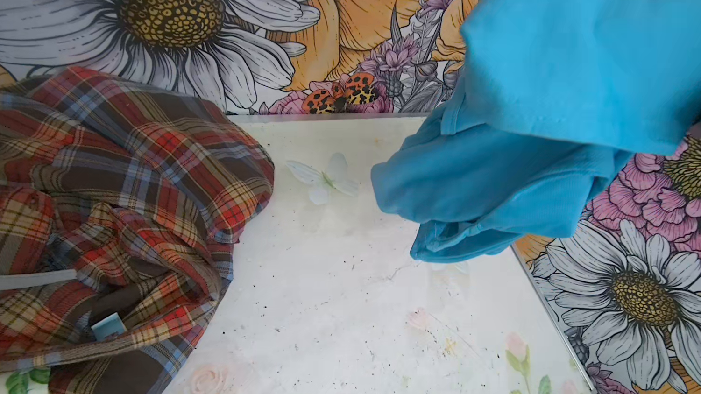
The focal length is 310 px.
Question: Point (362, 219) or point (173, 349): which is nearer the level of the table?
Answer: It's point (362, 219).

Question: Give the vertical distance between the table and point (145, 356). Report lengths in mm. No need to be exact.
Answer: Its height is 43 millimetres.

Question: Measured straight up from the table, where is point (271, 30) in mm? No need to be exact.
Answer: Its height is 122 millimetres.

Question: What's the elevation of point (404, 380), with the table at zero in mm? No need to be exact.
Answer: It's 0 millimetres up.

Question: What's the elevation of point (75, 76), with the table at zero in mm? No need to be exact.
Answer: It's 54 millimetres up.

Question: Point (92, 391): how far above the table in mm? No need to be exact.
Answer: Its height is 50 millimetres.

